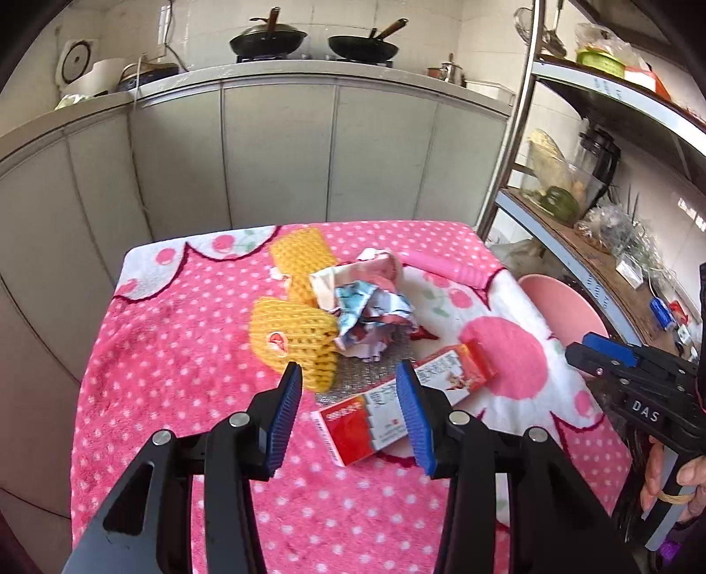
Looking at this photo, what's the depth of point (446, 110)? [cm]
83.2
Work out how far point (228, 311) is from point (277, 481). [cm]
16.5
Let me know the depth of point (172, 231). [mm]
938
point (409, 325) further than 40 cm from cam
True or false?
false
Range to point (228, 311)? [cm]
24.9
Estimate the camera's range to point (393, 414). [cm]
16.9
